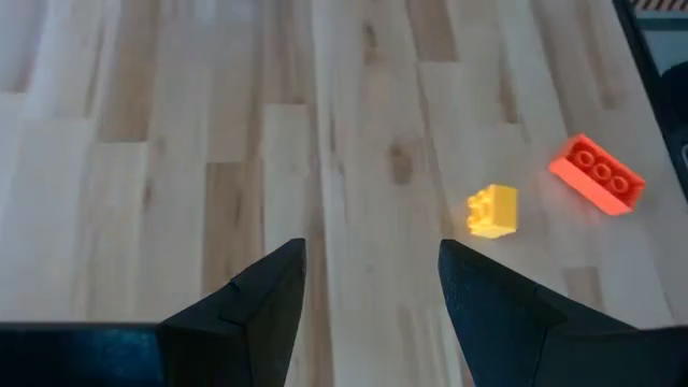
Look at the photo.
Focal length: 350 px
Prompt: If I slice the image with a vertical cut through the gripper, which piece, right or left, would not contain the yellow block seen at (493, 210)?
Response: Left

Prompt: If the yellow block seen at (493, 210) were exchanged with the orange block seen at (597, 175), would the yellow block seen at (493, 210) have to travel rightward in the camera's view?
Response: Yes

